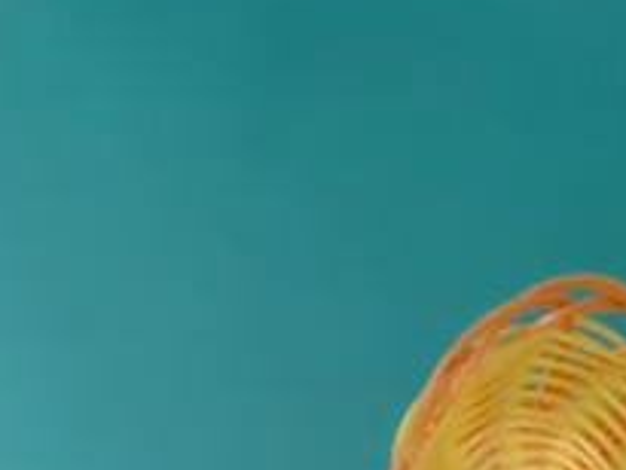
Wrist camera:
Question: Find the depth of pixel (x=7, y=123). (Unit: m) Format: JSON
Answer: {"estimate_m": 0.540}

Question: Depth estimate for pixel (x=203, y=294), please. (Unit: m) Format: JSON
Answer: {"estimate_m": 0.519}

Question: Quick check: how far is pixel (x=221, y=65) from pixel (x=7, y=123)? (Unit: m) Format: JSON
Answer: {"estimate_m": 0.093}

Question: What distance is pixel (x=477, y=32) from the camera at? (Unit: m) Format: JSON
Answer: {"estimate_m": 0.468}

Question: What distance is pixel (x=221, y=65) from the camera at? (Unit: m) Format: JSON
Answer: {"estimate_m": 0.504}

